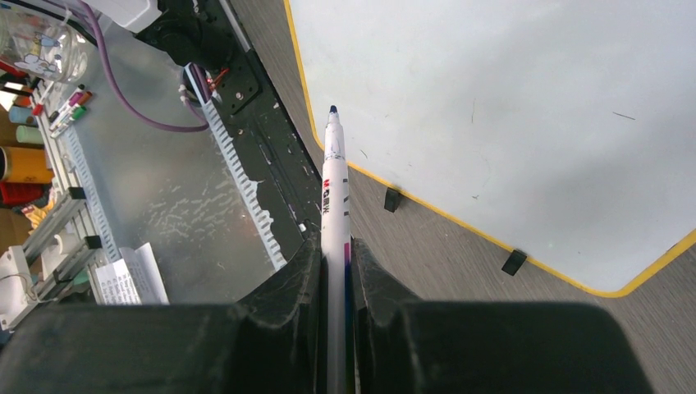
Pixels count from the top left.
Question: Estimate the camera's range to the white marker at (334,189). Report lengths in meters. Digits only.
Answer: 0.129

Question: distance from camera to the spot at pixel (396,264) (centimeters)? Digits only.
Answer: 43.2

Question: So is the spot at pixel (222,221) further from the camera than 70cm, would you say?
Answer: no

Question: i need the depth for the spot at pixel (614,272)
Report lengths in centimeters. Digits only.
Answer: 27.8

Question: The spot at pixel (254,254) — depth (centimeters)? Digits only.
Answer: 53.1

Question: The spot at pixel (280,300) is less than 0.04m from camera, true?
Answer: no

